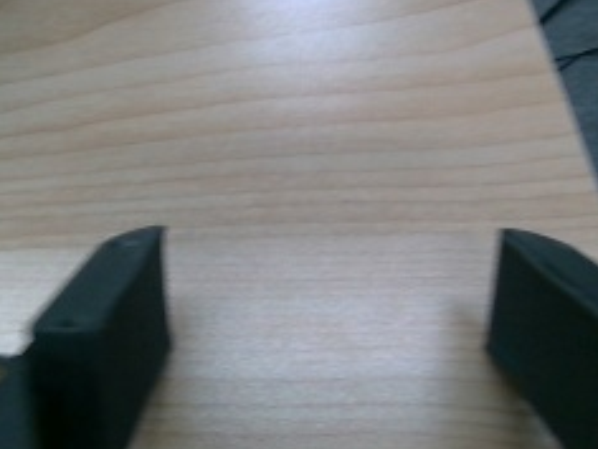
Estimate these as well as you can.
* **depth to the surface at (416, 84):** 18cm
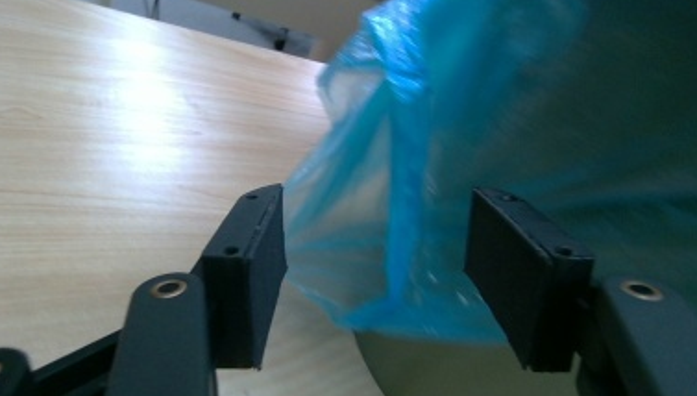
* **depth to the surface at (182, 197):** 23cm
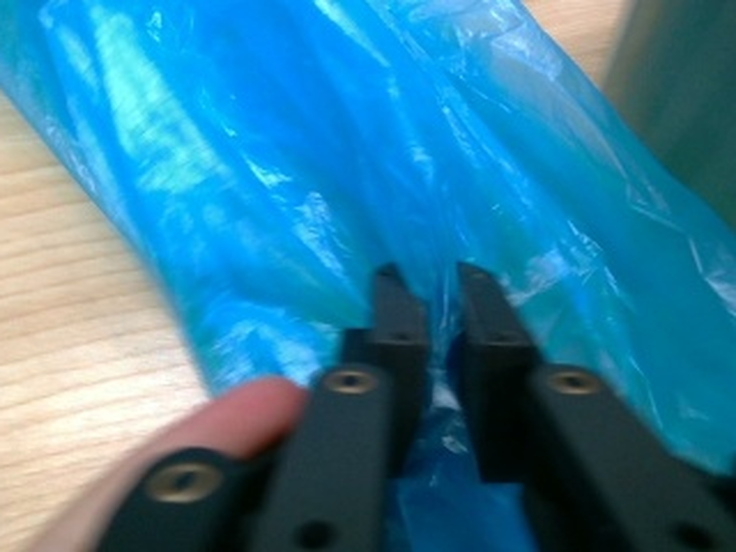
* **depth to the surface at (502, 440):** 8cm
